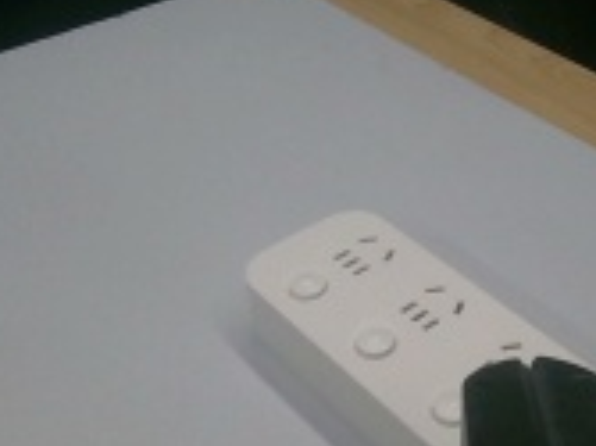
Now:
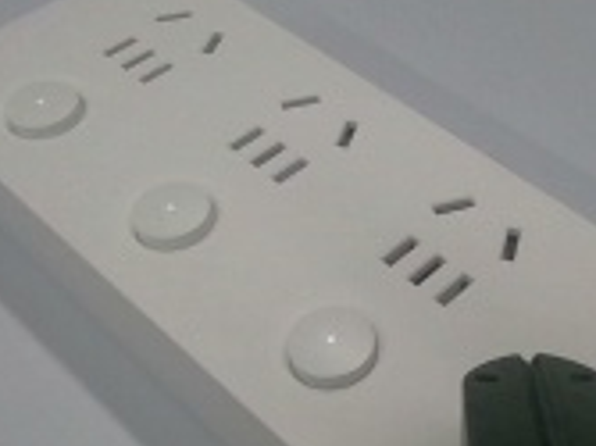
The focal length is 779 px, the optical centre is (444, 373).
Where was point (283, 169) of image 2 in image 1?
[427, 323]
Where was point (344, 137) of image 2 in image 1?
[457, 309]
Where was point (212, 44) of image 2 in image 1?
[389, 255]
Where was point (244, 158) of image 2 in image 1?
[408, 317]
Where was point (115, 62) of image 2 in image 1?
[340, 263]
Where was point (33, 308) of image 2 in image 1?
[282, 385]
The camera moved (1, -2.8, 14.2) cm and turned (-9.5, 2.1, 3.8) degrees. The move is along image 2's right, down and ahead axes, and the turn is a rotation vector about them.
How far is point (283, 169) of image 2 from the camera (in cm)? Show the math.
Match in image 1: (427, 323)
Lens distortion: small
With the camera's turn undone = (427, 323) rotated by (9.5, -2.1, -3.8) degrees = (390, 193)
Shift in x = 390 - 283 = 107 px
Pixels from centre = 390 - 444 = -54 px
Depth = (focal length * move right - pixels from centre * move ahead) / shift = (779 * 1 - (-54) * 14.2) / 107 = (779 - (-766.8)) / 107 = 1545.8 / 107 = 14.4 cm
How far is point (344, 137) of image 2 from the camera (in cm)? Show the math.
Match in image 1: (457, 309)
Lens distortion: small
With the camera's turn undone = (457, 309) rotated by (9.5, -2.1, -3.8) degrees = (420, 176)
Shift in x = 420 - 344 = 76 px
Pixels from centre = 420 - 444 = -24 px
Depth = (focal length * move right - pixels from centre * move ahead) / shift = (779 * 1 - (-24) * 14.2) / 76 = (779 - (-340.8)) / 76 = 1119.8 / 76 = 14.7 cm
